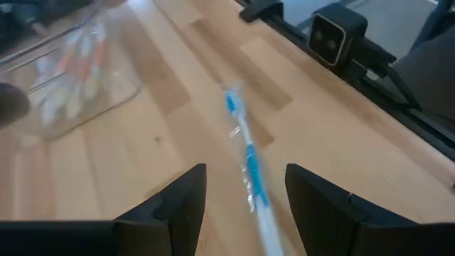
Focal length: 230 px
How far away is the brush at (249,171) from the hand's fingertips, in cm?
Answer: Approx. 10.3 cm
